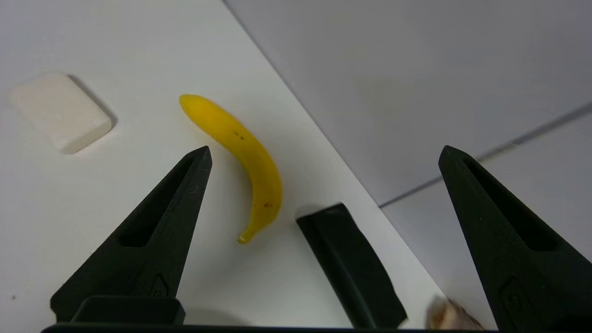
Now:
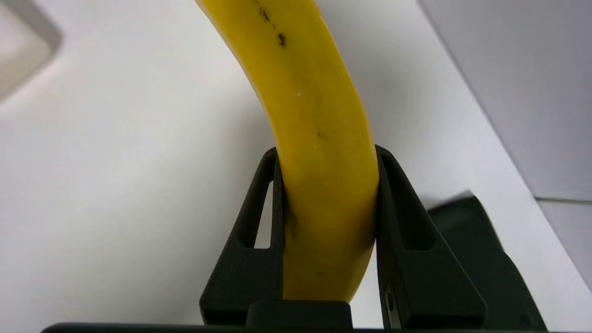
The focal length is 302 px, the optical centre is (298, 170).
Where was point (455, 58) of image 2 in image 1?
[328, 134]
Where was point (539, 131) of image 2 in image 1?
[370, 167]
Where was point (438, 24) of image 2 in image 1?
[317, 118]
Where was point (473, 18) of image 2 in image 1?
[330, 114]
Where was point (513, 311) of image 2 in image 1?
[367, 262]
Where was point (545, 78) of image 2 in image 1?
[362, 140]
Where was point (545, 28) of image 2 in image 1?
[354, 118]
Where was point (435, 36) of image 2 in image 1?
[317, 123]
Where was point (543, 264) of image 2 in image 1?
[391, 246]
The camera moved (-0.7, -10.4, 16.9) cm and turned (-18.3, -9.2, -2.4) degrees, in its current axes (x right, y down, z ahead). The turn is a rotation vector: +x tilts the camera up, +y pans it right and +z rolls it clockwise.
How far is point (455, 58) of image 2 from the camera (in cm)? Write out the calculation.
Match in image 1: (328, 134)
Lens distortion: small
Corrected for the turn = (328, 134) rotated by (18.3, 9.2, 2.4) degrees = (388, 28)
Shift in x = 388 - 455 = -67 px
Pixels from centre = 388 - 298 = 90 px
Depth = (focal length × move right - pixels from centre × move ahead) / shift = (302 × (-0.7) - 90 × 16.9) / (-67) = (-211.4 - 1521) / (-67) = -1732.4 / (-67) = 25.9 cm
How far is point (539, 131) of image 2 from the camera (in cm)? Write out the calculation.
Match in image 1: (370, 167)
Lens distortion: small
Corrected for the turn = (370, 167) rotated by (18.3, 9.2, 2.4) degrees = (432, 68)
Shift in x = 432 - 539 = -107 px
Pixels from centre = 432 - 298 = 134 px
Depth = (focal length × move right - pixels from centre × move ahead) / shift = (302 × (-0.7) - 134 × 16.9) / (-107) = (-211.4 - 2264.6) / (-107) = -2476 / (-107) = 23.1 cm
